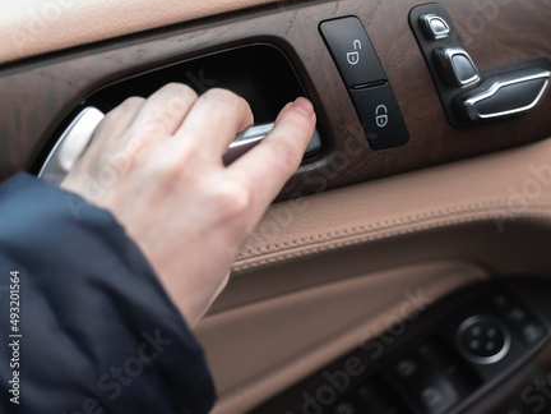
From the seat adjustment control at 470,81 to the door handle recess at 92,122 it is 9 inches.
The Euclidean distance from point 324,182 to point 476,107 measures 4 inches.
From the look of it, the seat adjustment control at 470,81 is 28 inches from the camera.
Along the camera's viewing axis, the door handle recess is 26 inches out.
